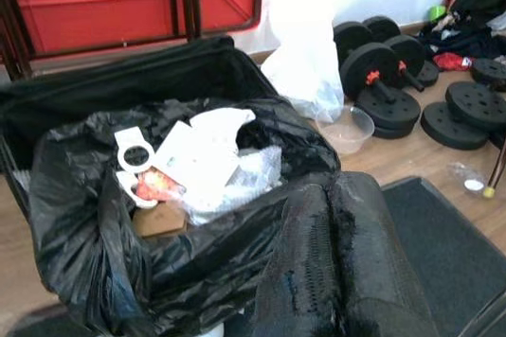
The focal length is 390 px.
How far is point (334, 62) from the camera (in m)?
1.162
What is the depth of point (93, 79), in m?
0.708
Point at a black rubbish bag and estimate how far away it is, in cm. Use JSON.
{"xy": [156, 291], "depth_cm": 56.3}
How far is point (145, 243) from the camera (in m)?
0.556
